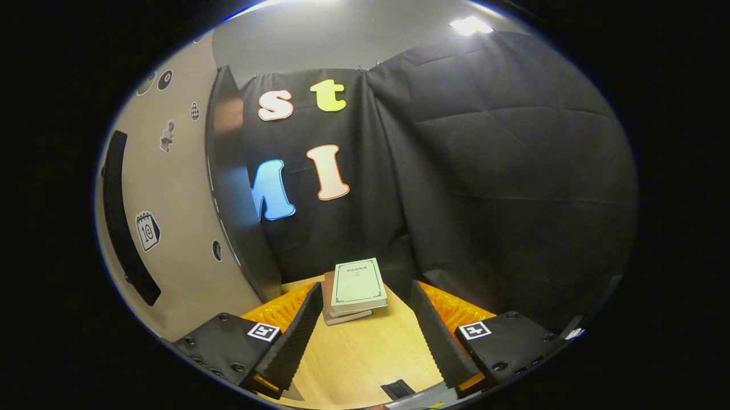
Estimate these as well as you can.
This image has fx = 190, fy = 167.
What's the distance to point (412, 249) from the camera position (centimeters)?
84.7 cm, roughly.

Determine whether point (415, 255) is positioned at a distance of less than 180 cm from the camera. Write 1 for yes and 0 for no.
1

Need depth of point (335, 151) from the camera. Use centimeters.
Estimated at 82.7 cm.

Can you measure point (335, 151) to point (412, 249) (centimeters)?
I'd say 65.6 cm.

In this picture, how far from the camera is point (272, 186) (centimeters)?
71.7 cm or so.

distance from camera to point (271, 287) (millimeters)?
I'd estimate 435 mm.

